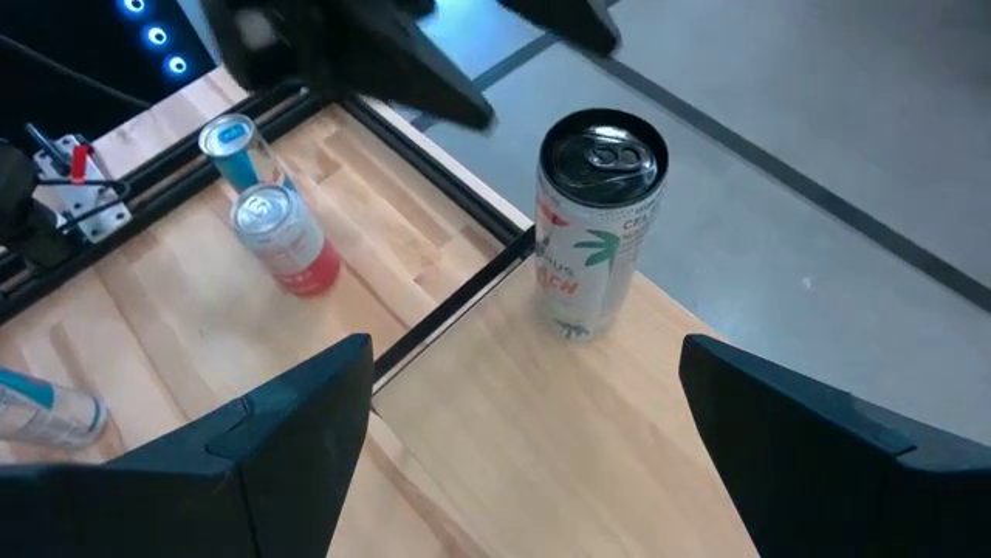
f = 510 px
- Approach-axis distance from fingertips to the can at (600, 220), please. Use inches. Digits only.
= 4.5
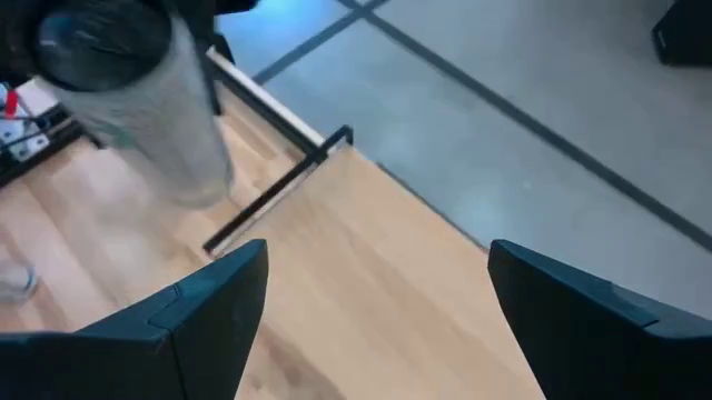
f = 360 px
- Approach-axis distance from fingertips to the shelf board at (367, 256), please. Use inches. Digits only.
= 9.3
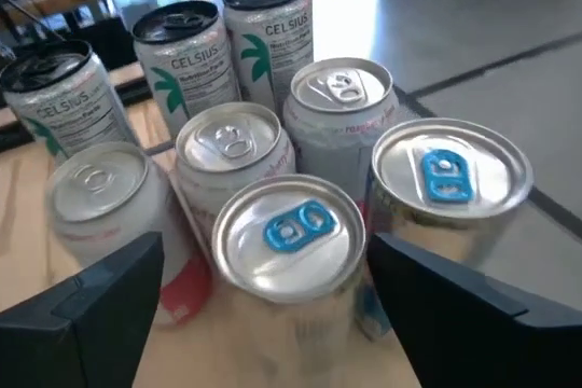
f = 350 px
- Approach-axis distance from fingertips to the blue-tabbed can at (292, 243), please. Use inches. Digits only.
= 0.5
